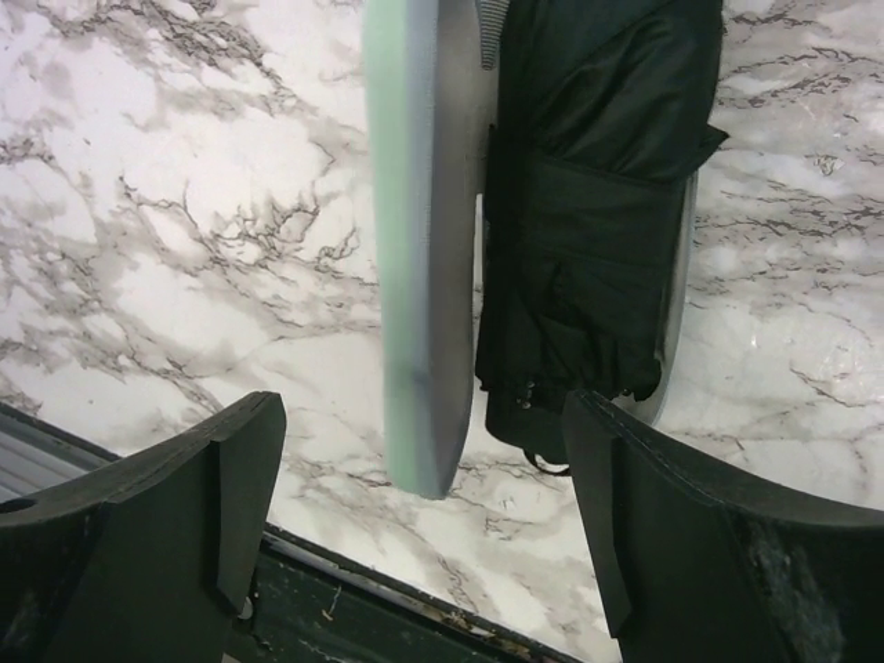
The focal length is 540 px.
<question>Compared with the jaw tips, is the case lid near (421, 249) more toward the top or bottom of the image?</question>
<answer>Top.</answer>
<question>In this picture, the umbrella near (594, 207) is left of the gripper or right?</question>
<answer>Right.</answer>
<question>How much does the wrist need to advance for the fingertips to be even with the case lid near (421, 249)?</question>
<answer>0.034 m.</answer>
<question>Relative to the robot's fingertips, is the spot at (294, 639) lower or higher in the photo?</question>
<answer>Lower.</answer>
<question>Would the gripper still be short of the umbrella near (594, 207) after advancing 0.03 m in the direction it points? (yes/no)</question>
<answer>Yes.</answer>
